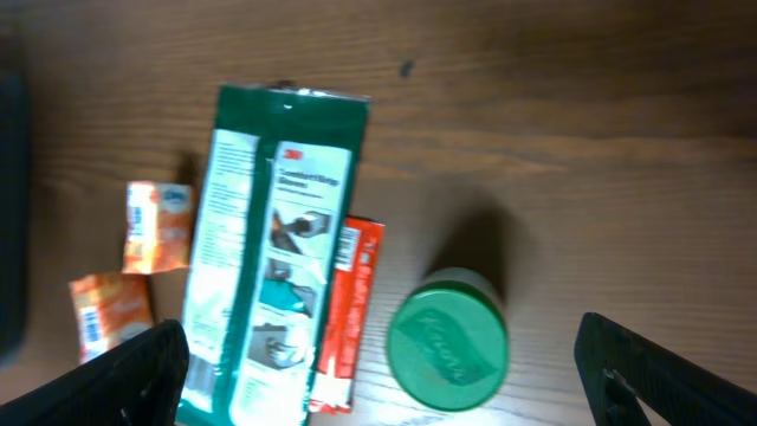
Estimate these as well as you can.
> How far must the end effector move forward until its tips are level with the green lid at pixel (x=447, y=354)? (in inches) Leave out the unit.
3.1
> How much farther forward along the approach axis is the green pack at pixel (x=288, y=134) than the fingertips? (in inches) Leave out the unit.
9.3
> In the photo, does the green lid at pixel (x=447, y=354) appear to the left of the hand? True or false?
false
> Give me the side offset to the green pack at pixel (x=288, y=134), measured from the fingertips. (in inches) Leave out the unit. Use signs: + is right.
-2.8
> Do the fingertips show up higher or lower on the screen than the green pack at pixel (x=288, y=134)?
lower
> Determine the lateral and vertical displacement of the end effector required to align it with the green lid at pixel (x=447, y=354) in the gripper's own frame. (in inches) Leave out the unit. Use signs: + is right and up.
(1.5, -3.1)
